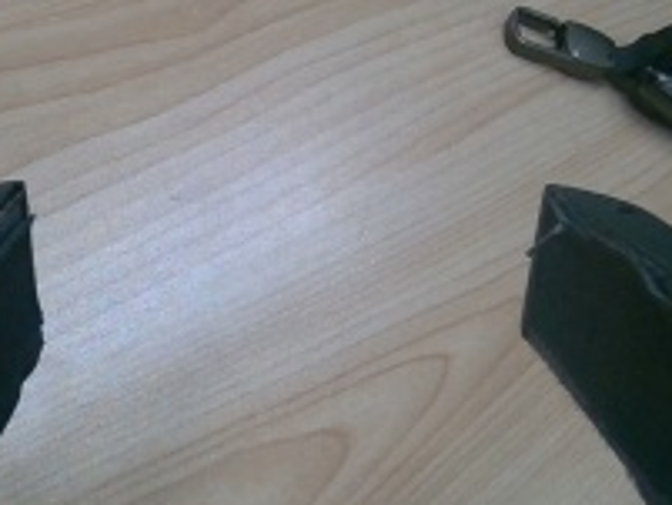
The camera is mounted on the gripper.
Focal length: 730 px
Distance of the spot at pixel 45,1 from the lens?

201 millimeters

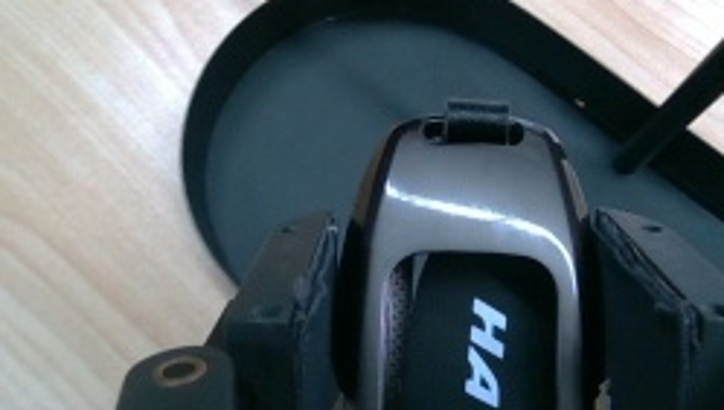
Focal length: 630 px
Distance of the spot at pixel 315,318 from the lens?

80 millimeters

